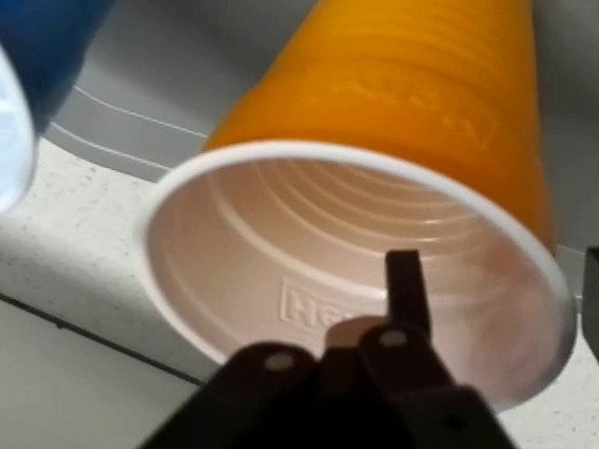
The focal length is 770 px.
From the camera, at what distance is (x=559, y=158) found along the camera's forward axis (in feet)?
0.874

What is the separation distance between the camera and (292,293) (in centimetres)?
19.7

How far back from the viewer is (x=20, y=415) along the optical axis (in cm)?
42.9

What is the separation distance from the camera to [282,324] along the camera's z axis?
0.193 meters

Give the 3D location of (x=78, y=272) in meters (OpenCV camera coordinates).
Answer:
(-0.116, 0.025, 0.417)

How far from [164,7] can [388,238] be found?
124 mm

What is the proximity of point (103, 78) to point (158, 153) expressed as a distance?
0.035 m

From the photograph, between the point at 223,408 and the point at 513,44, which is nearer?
the point at 223,408

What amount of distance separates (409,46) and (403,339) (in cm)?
6.4

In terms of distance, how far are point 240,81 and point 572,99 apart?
0.387 ft

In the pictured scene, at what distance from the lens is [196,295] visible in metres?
0.184

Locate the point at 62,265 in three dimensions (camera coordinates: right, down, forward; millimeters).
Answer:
(-124, 22, 418)

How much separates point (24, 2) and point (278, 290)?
90 millimetres

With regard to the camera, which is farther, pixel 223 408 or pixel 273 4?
pixel 273 4

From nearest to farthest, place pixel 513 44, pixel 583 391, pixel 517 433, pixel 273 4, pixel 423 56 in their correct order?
pixel 423 56, pixel 513 44, pixel 273 4, pixel 583 391, pixel 517 433

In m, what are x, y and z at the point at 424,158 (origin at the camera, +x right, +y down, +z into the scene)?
(0.021, -0.011, 0.128)

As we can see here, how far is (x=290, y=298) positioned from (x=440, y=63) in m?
0.074

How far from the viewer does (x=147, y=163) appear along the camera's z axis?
1.021ft

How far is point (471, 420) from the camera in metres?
0.092

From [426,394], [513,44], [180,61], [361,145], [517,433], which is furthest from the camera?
[517,433]

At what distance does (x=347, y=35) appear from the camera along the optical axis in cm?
16.1

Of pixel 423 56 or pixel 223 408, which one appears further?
pixel 423 56

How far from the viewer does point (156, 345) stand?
0.454m
